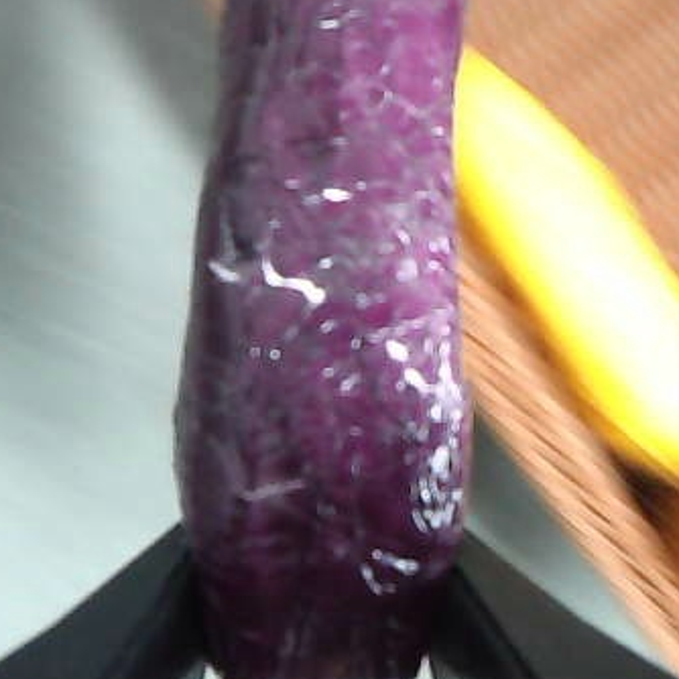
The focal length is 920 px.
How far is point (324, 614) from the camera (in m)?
0.100
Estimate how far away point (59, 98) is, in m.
0.277
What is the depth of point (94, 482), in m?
0.260
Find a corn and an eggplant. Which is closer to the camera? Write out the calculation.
Corn: at (651, 371), depth ≈ 26.4 cm
Eggplant: at (322, 413), depth ≈ 9.5 cm
Depths: 9.5 < 26.4
Closer to the camera: eggplant
